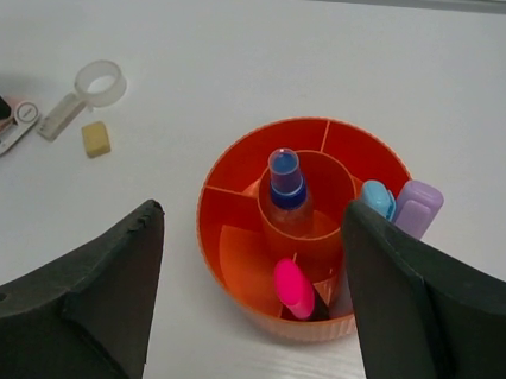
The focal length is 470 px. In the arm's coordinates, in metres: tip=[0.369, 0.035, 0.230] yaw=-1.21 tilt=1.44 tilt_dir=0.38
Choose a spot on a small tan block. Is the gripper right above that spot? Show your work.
Small tan block: pixel (95, 134)
Where the gripper would land: (282, 321)
Error right in the picture ≈ -0.182 m
Error up in the picture ≈ 0.198 m
Picture right, in the arm's axes = (cos(yaw), sin(yaw)) = (cos(-1.21), sin(-1.21)) = (0.353, -0.936)
Picture up, in the arm's axes = (-sin(yaw), cos(yaw)) = (0.936, 0.353)
Move = error right · picture right + error up · picture up = -0.182 · (0.353, -0.936) + 0.198 · (0.936, 0.353) = (0.121, 0.240) m
New position = tip + move = (0.369, 0.035) + (0.121, 0.240) = (0.490, 0.275) m
Distance to move = √(0.121² + 0.240²) = 0.269 m
Lined up (within 0.02 m)? 0.269 ≥ 0.02, so no
